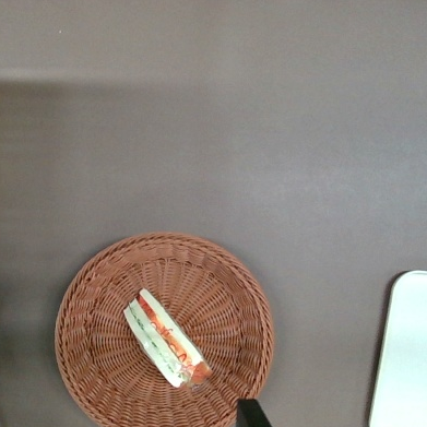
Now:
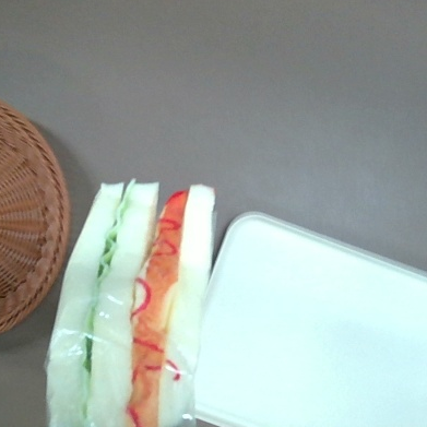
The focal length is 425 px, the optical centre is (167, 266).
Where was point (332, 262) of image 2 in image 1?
out of view
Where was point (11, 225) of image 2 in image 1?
[212, 330]
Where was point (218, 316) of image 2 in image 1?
[398, 361]
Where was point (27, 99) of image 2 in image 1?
[199, 221]
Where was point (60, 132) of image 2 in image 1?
[233, 242]
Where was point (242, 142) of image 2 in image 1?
[389, 214]
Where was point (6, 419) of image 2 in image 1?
out of view
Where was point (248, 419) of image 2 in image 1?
out of view
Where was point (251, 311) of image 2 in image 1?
[425, 351]
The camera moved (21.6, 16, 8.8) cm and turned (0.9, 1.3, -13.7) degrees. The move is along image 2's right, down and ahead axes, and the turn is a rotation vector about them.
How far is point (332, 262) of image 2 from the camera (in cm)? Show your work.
Match in image 1: out of view, so can't triangulate
Depth by eye ≈ 52.1 cm
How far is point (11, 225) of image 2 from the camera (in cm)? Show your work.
Match in image 1: (212, 330)
Lens distortion: small
Corrected for the turn = (212, 330) rotated by (-0.9, -1.3, 13.7) degrees = (185, 344)
Shift in x = 185 - 11 = 174 px
Pixels from centre = 185 - 167 = 18 px
Depth = (focal length * move right - pixels from centre * move ahead) / shift = (425 * 21.6 - 18 * 8.8) / 174 = (9180 - 158.4) / 174 = 9021.6 / 174 = 51.8 cm
